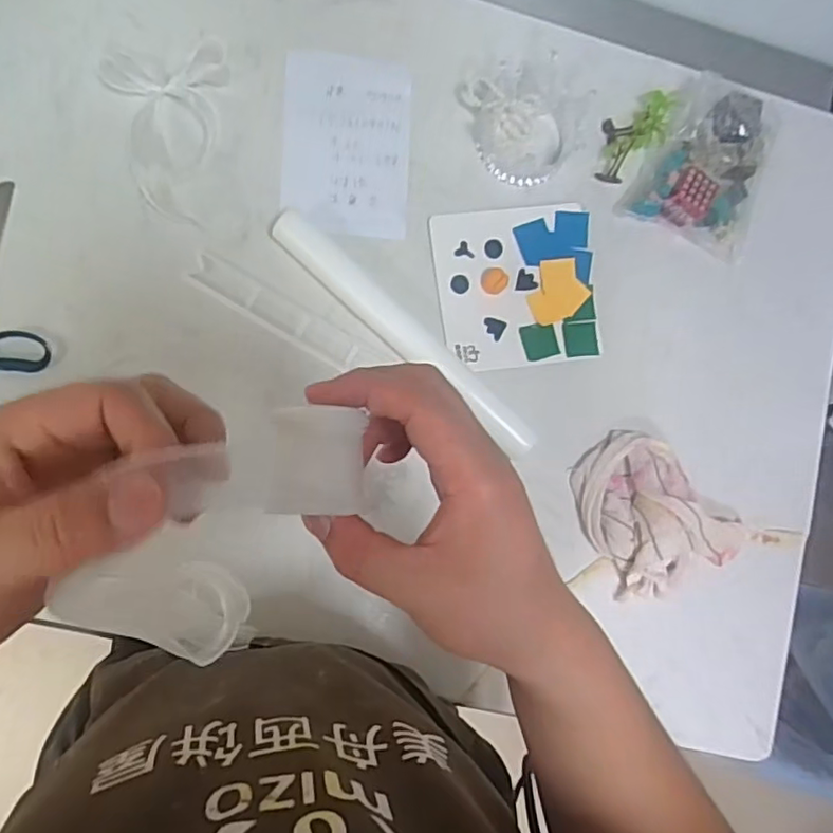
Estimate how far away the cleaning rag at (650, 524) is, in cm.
64.9
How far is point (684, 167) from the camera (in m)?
0.66
